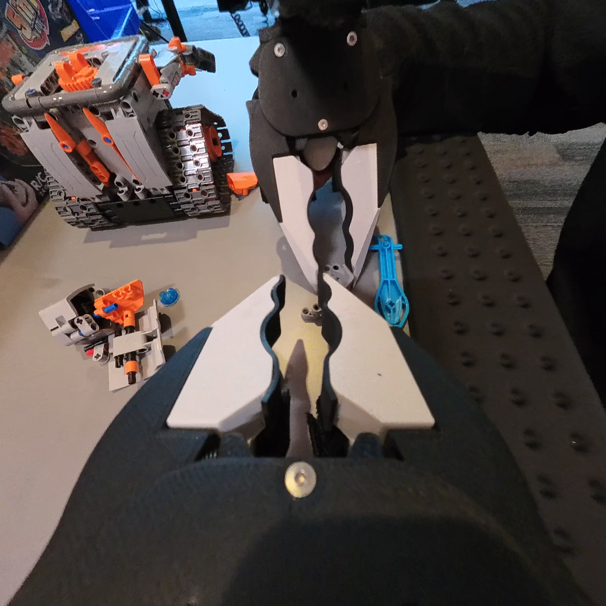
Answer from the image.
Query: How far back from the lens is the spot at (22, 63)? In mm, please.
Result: 275
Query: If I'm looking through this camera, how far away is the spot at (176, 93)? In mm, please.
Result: 408
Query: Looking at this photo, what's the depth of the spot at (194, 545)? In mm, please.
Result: 41
